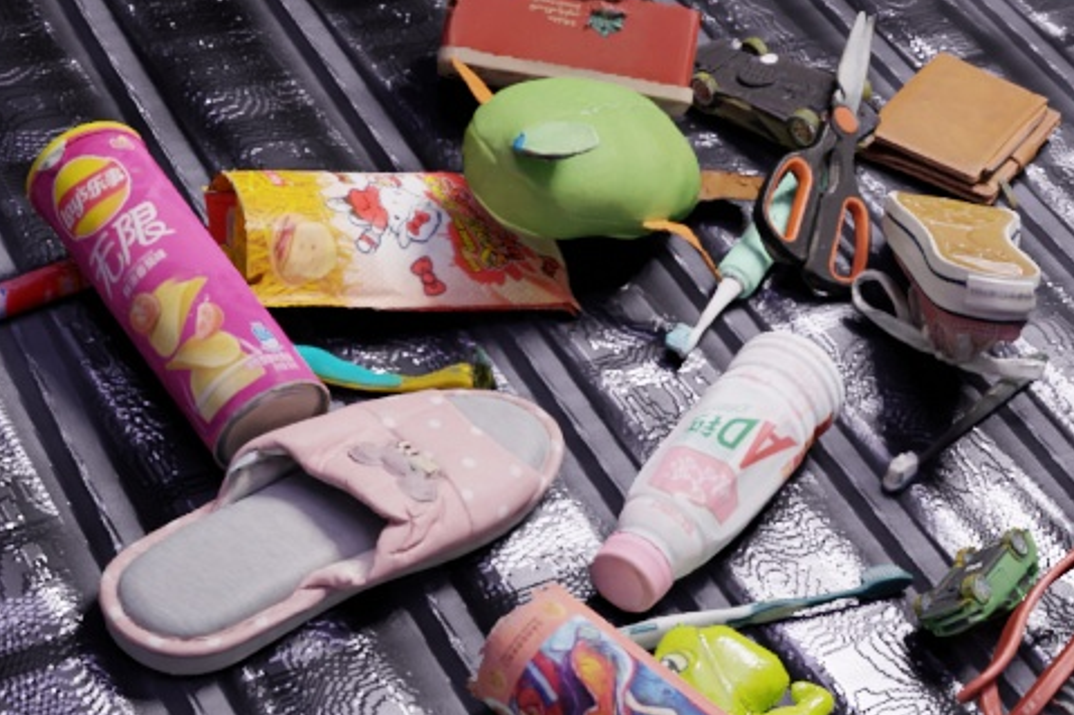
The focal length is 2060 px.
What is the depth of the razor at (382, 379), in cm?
115.2
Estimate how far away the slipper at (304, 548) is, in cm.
105.6
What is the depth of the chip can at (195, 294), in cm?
111.4
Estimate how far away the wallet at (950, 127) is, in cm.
143.8
